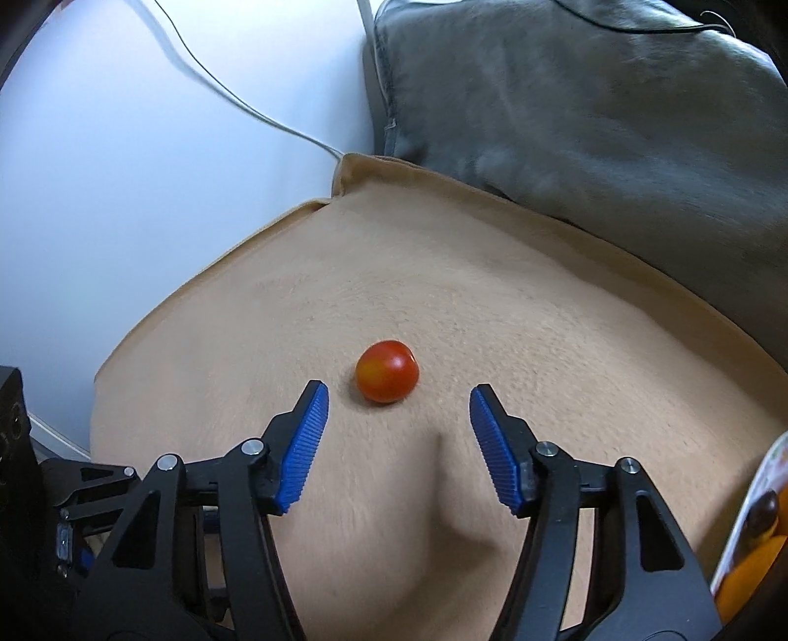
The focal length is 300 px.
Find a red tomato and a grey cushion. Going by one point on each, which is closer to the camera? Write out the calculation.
Red tomato: pixel (388, 371), depth ≈ 14.3 cm
Grey cushion: pixel (591, 99), depth ≈ 11.8 cm
Comparison: 11.8 < 14.3
Closer: grey cushion
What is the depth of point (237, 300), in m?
0.237
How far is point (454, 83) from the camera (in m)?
0.203
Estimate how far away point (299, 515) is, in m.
0.118
